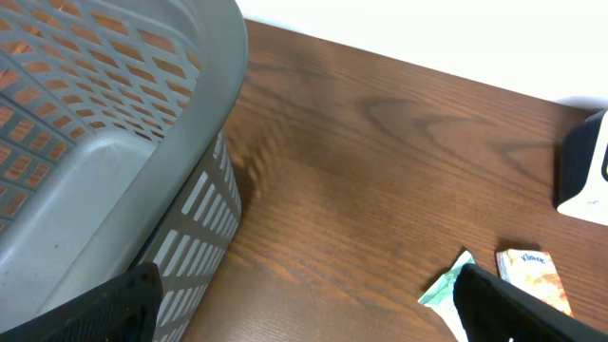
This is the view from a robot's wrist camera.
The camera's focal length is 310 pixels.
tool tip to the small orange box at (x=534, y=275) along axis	6.9 inches.
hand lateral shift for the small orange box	9.8 inches to the right.
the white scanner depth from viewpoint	14.0 inches.
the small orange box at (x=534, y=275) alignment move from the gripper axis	9.8 inches to the right, then 6.8 inches down.
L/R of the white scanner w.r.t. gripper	Right.
